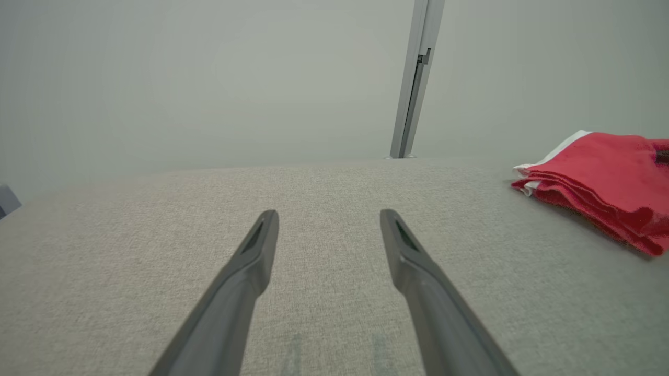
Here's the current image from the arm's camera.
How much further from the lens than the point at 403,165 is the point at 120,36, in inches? 2.7
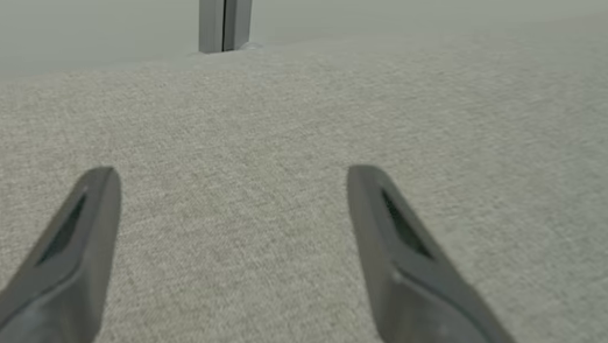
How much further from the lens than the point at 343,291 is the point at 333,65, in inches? 5.6
